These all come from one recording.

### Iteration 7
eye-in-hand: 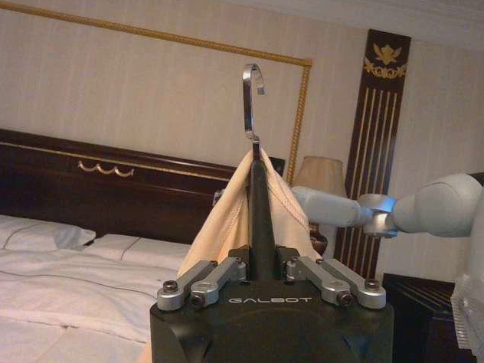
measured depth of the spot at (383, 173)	2.1 m
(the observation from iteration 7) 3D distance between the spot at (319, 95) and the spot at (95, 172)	1.5 m

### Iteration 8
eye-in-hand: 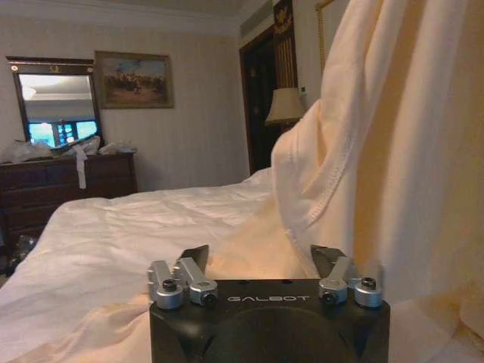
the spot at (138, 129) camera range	3.5 m

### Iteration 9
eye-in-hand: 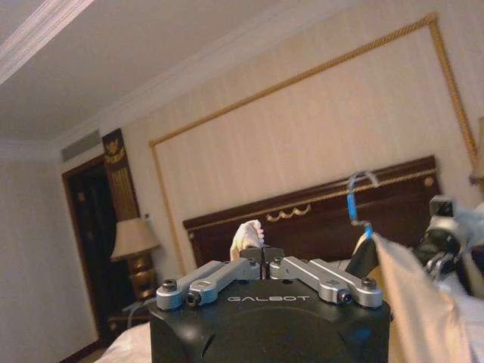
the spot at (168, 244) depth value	2.8 m
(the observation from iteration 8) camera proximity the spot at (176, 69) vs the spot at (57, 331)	the spot at (57, 331)
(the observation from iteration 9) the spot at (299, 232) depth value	2.2 m
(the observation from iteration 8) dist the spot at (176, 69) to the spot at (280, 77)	1.3 m
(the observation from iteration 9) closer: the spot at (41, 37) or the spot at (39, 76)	the spot at (41, 37)
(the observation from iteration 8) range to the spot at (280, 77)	3.3 m
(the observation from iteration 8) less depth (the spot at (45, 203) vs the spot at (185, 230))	the spot at (185, 230)
